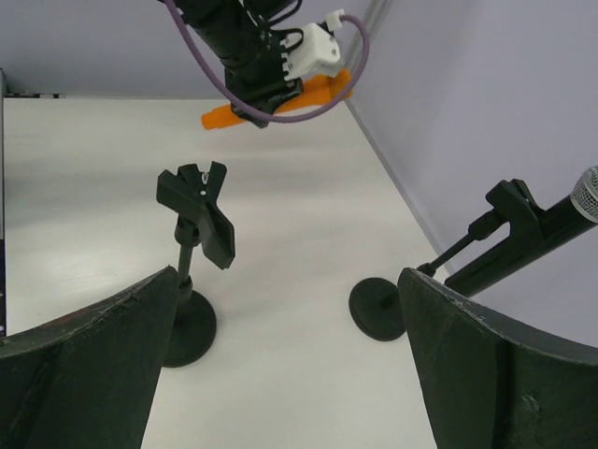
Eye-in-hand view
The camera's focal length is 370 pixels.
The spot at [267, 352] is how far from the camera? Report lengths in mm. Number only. 521
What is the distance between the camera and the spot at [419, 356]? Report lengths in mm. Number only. 127
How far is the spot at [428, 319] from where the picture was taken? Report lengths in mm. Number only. 118
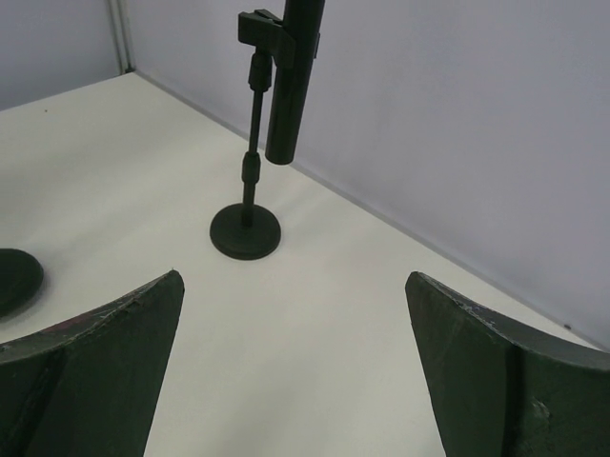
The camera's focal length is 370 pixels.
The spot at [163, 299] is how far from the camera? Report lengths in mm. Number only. 128
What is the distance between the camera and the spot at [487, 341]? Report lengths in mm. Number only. 86
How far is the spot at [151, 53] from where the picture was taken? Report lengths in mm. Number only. 847
